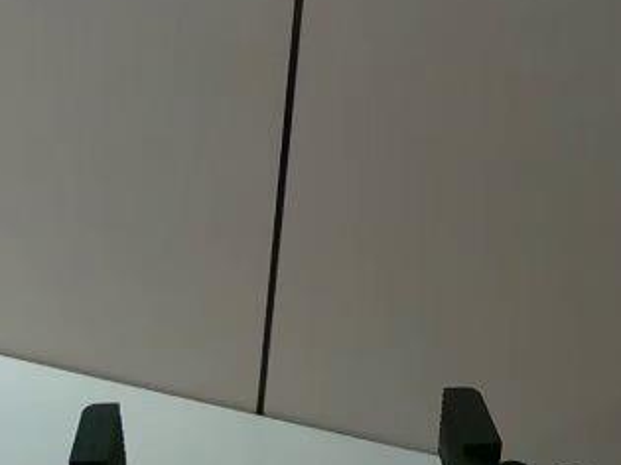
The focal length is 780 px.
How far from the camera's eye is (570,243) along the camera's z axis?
1.301 feet

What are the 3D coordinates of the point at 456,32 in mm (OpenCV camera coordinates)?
(68, -93, 361)

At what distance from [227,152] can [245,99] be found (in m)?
0.033

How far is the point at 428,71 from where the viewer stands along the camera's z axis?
0.373 meters

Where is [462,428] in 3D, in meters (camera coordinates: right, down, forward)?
(0.031, 0.040, 0.163)

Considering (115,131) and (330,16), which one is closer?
(330,16)

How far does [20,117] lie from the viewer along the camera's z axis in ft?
1.429

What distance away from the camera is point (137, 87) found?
1.348 feet

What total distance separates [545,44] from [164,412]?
31.1 cm

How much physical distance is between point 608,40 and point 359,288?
0.180 meters

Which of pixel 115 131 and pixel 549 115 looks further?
pixel 115 131

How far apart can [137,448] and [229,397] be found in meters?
0.065

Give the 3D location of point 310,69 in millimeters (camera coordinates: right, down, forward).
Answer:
(0, -81, 385)

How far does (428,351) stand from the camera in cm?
44.5

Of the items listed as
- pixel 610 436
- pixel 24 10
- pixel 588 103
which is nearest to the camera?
pixel 588 103

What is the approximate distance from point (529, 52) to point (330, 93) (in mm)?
96

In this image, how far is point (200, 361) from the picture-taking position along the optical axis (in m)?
0.487

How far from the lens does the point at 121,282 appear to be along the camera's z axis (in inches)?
18.63

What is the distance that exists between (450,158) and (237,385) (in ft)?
0.657

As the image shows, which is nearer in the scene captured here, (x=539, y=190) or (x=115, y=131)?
(x=539, y=190)

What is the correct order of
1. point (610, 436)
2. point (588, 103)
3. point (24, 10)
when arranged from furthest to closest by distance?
point (610, 436), point (24, 10), point (588, 103)

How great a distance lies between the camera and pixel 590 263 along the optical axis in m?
0.399

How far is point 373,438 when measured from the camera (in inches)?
19.00
